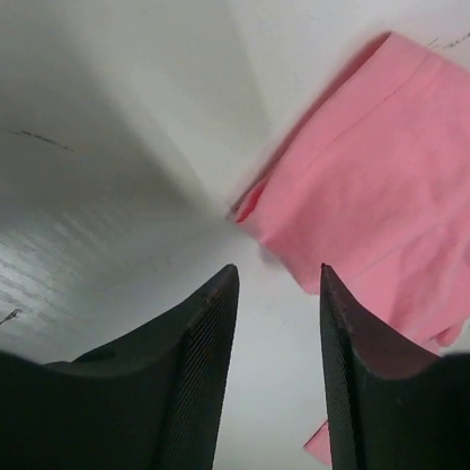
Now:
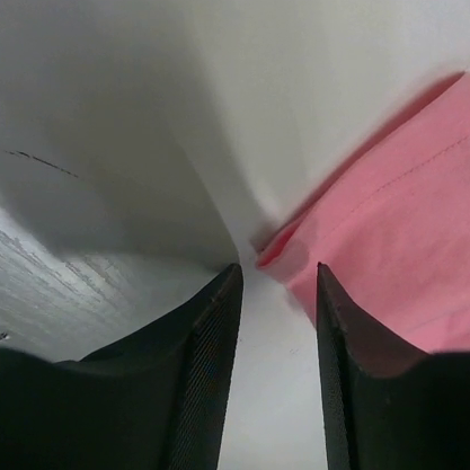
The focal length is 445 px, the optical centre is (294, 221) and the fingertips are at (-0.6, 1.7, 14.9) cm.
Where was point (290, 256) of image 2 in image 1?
[262, 211]
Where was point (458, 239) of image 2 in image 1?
[403, 179]
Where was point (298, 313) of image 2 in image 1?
[271, 268]
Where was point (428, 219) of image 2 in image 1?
[376, 164]
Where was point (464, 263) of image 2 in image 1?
[411, 199]
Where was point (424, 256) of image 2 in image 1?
[377, 197]
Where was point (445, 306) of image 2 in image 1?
[400, 238]
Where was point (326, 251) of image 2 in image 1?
[293, 204]
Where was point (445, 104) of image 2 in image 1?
[379, 60]
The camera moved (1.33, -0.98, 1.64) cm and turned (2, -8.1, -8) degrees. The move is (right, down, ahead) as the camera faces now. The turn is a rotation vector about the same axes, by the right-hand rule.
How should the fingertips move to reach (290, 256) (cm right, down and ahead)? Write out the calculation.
In image 1: (262, 211)
Lens distortion: small
Without the rotation = (262, 211) rotated by (-2, 8.1, 8) degrees = (325, 227)
Parallax in x = 325 − 290 = 35 px
Pixels from centre = 325 − 294 = 31 px
Depth = (focal length × move right − pixels from centre × move ahead) ÷ parallax = (445 × 1.33 − 31 × 1.64) ÷ 35 = (591.85 − 50.84) ÷ 35 = 541.01 ÷ 35 = 15.5 cm
Right of the camera = (x − centre x) × depth ÷ focal length = (290 − 294) × 15.5 ÷ 445 = -0.1 cm
Down from the camera = (y − centre y) × depth ÷ focal length = (256 − 221) × 15.5 ÷ 445 = 1.2 cm
Offset = (right, down, depth) − fingertips = (-0.1, 1.2, 15.5) − (-0.6, 1.7, 14.9) = (0.5, -0.5, 0.6) cm
Between the fingers? maybe
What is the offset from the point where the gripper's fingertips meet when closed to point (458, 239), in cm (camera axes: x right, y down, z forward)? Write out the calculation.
In image 1: (403, 179)
Lens distortion: small
Without the rotation = (403, 179) rotated by (-2, 8.1, 8) degrees = (476, 214)
Parallax in y = 214 − 239 = -25 px
Pixels from centre = 214 − 221 = -7 px
Depth = (focal length × move down − pixels from centre × move ahead) ÷ parallax = (445 × (-0.98) − (-7) × 1.64) ÷ (-25) = (-436.1 − (-11.48)) ÷ (-25) = -424.62 ÷ (-25) = 17.0 cm
Right of the camera = (x − centre x) × depth ÷ focal length = (458 − 294) × 17.0 ÷ 445 = 6.3 cm
Down from the camera = (y − centre y) × depth ÷ focal length = (239 − 221) × 17.0 ÷ 445 = 0.7 cm
Offset = (right, down, depth) − fingertips = (6.3, 0.7, 17.0) − (-0.6, 1.7, 14.9) = (6.9, -1.0, 2.1) cm
Between the fingers? no
